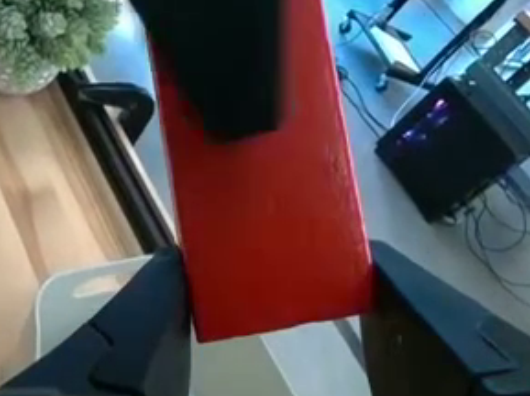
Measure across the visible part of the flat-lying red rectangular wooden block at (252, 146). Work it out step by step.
Physical size ≈ 2.9 cm
Edges: (169, 162), (344, 130)
Apparent size = √((344 - 169)² + (162 - 130)²) = 178 px
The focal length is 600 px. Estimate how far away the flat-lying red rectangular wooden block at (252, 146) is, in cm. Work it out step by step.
Distance = focal length × physical size / apparent size = 600 × 2.9 / 178 = 9.8 cm
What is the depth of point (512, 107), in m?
2.682
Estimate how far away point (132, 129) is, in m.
0.575
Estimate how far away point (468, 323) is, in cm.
7.4
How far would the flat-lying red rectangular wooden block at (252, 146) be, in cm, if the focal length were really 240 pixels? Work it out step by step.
Distance = focal length × physical size / apparent size = 240 × 2.9 / 178 = 3.9 cm
